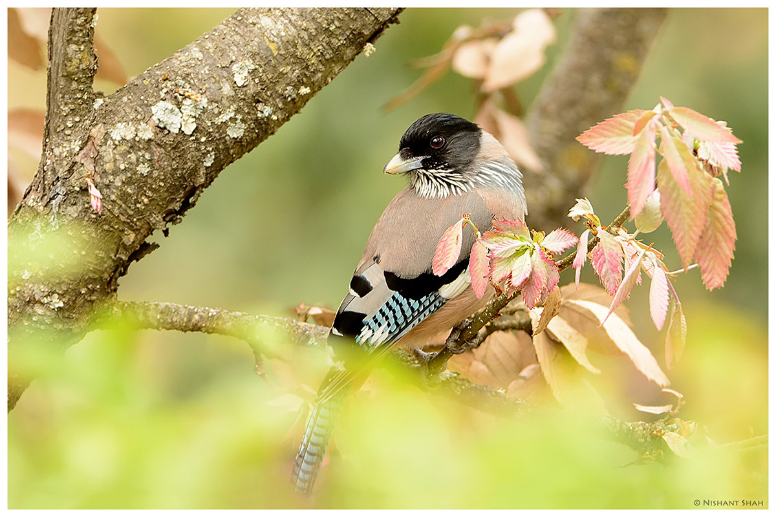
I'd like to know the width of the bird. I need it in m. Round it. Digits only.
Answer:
0.10
